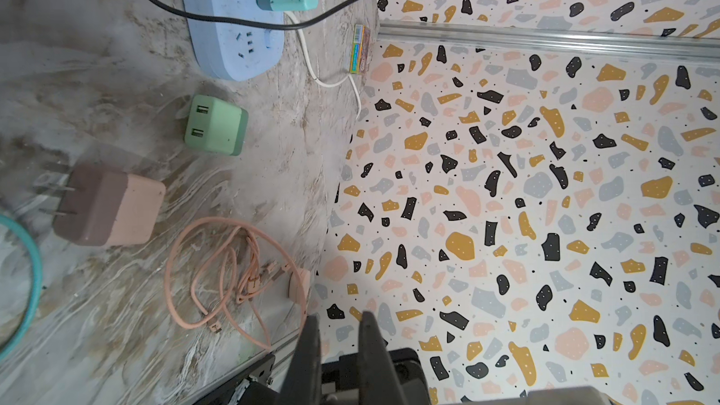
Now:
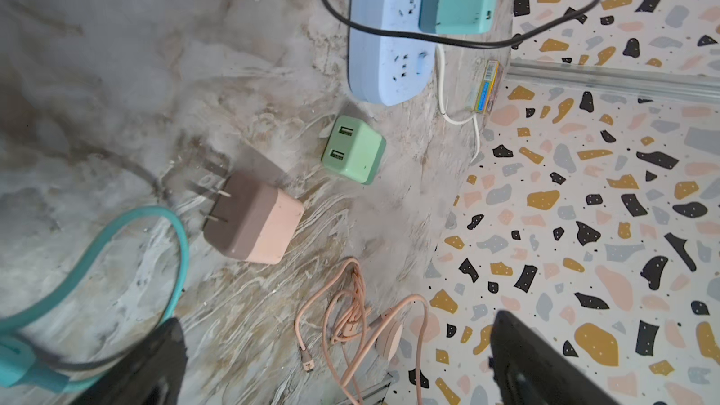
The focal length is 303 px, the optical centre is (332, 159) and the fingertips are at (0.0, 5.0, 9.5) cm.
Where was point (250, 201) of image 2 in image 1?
[95, 190]
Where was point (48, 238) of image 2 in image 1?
out of view
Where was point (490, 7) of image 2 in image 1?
out of view
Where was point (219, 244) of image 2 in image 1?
[71, 236]
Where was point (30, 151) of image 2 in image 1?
out of view
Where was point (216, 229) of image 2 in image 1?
[66, 223]
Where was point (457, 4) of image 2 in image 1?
out of view
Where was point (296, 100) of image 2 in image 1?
[137, 87]
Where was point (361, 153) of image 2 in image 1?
[221, 127]
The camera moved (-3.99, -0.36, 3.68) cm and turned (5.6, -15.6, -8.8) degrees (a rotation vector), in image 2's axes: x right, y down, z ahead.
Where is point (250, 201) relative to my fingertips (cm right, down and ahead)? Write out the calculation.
In image 1: (95, 190)
Lens distortion: small
Without the rotation = (95, 190) rotated by (-5.6, 15.6, 8.8) degrees = (202, 188)
Shift in x = 202 - 250 = -48 px
Pixels from centre = 202 - 332 = -130 px
Depth = (focal length * move right - pixels from centre * move ahead) / shift = (303 * (-3.99) - (-130) * 3.68) / (-48) = (-1208.97 - (-478.4)) / (-48) = -730.57 / (-48) = 15.2 cm
Right of the camera = (x - centre x) * depth / focal length = (250 - 332) * 15.2 / 303 = -4.1 cm
Down from the camera = (y - centre y) * depth / focal length = (201 - 159) * 15.2 / 303 = 2.1 cm
Offset = (right, down, depth) - fingertips = (-4.1, 2.1, 15.2) - (0.0, 5.0, 9.5) = (-4.1, -2.9, 5.7) cm
Would closing now pinch that exact spot? no
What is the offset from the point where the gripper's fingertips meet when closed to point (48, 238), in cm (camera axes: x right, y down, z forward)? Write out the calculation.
In image 1: out of view, so can't triangulate
Depth by eye: about 11.3 cm
Right of the camera: about -10.6 cm
Down from the camera: about 2.7 cm
Offset = (right, down, depth) - fingertips = (-10.6, 2.7, 11.3) - (0.0, 5.0, 9.5) = (-10.6, -2.3, 1.8) cm
Would closing now pinch that exact spot? no
